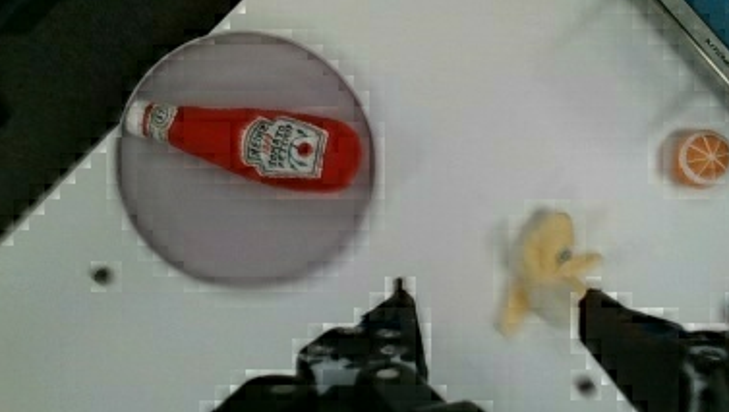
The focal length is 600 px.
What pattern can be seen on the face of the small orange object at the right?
It has pale lines that divide it into wedges, like a sliced citrus fruit.

Depth comparison between pixel (x=161, y=89) and pixel (x=87, y=136): which is farther?
Pixel (x=87, y=136).

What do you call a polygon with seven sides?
A heptagon

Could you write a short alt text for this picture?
A robot gripper's view of a red ketchup bottle on a round plate, with a yellow plush-like object and an orange slice toy nearby.

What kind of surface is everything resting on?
A plain, whitish tabletop

